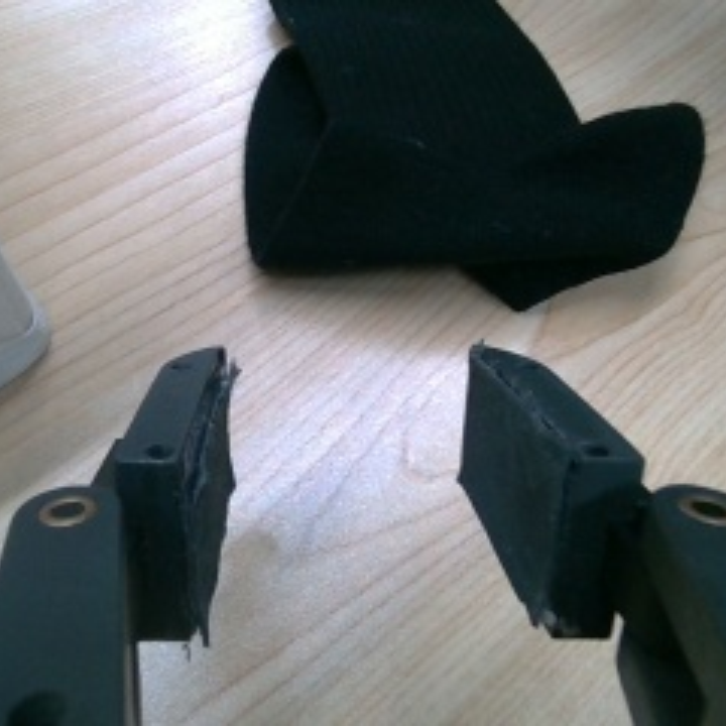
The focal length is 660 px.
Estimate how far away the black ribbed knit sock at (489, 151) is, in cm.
18.0
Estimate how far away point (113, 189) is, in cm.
18.1
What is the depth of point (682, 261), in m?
0.170
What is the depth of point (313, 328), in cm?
15.9
